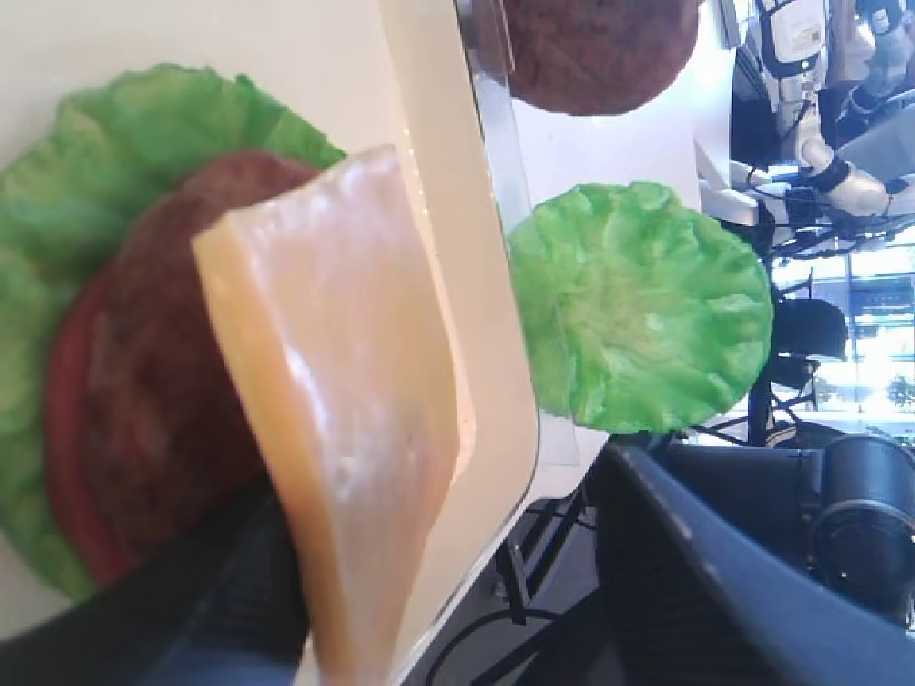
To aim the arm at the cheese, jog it 2cm to the left and 3cm up.
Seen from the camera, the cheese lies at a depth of 10cm.
